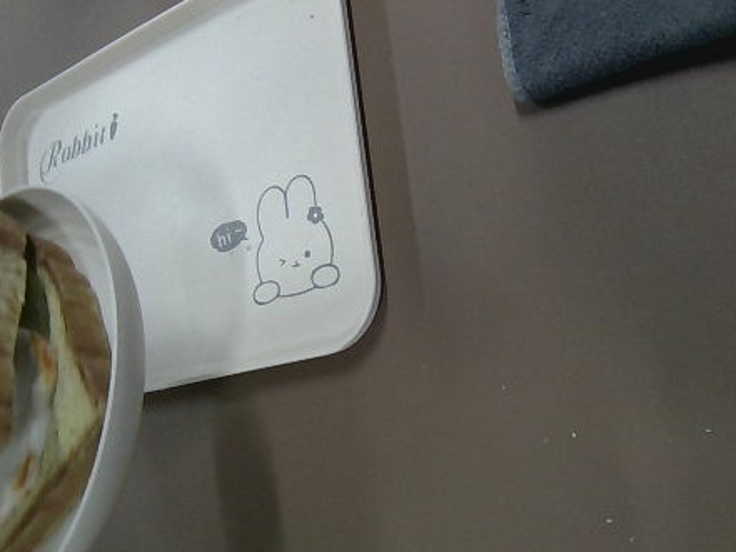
distance from camera to the surface at (710, 174) (inches):
12
the surface at (633, 77)-the surface at (381, 165) closer to camera:
surface at (633, 77)
the surface at (414, 19) depth (from camera) (inches):
15
the surface at (302, 80) distance from viewpoint (inches):
17
